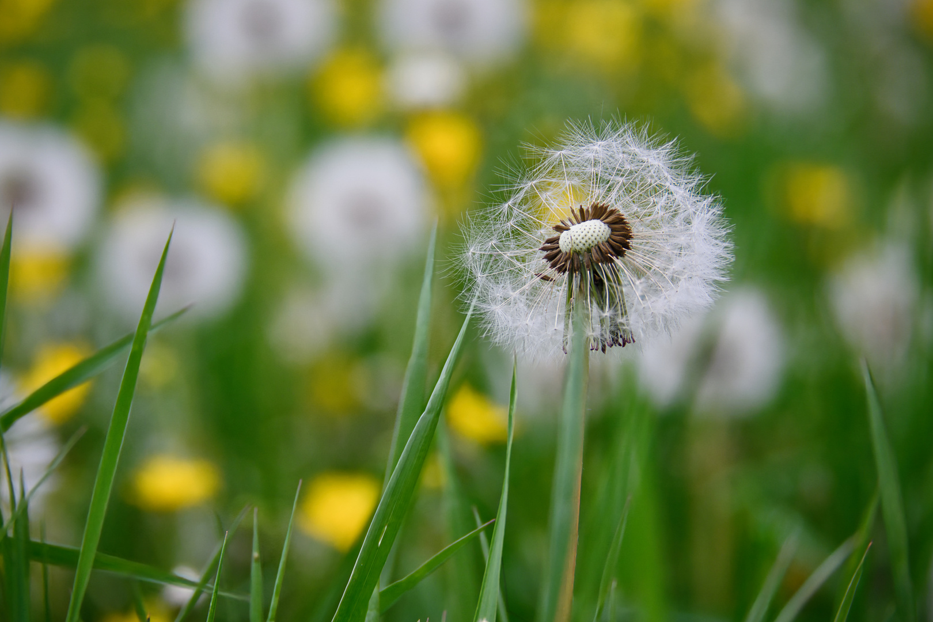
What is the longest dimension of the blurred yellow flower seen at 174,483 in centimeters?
2.3 cm
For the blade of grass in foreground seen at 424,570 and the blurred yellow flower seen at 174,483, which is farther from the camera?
the blurred yellow flower
